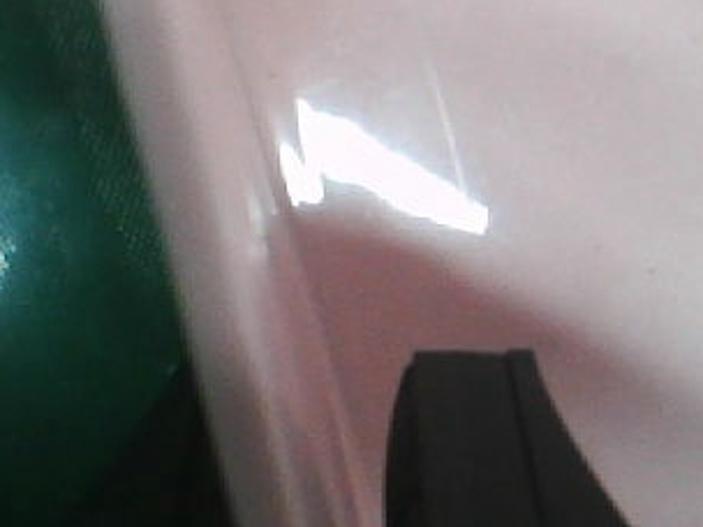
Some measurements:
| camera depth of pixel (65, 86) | 17.5cm |
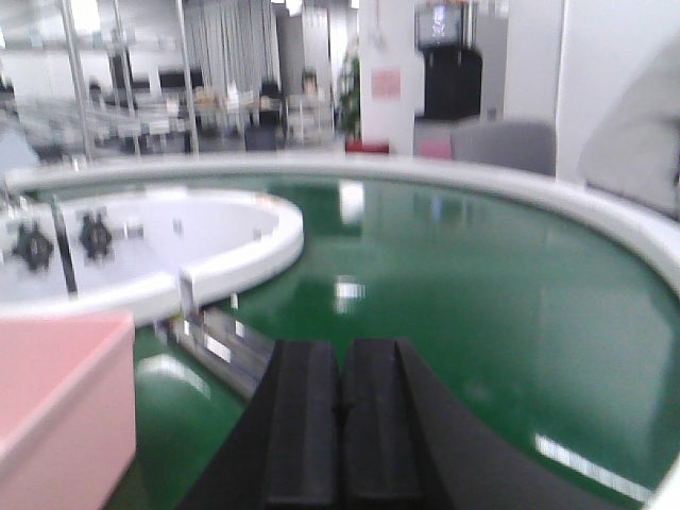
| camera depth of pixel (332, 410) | 9.4cm |
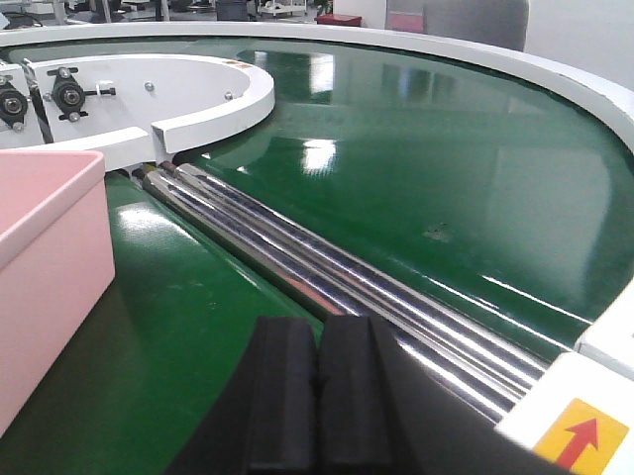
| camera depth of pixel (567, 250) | 43.3cm |
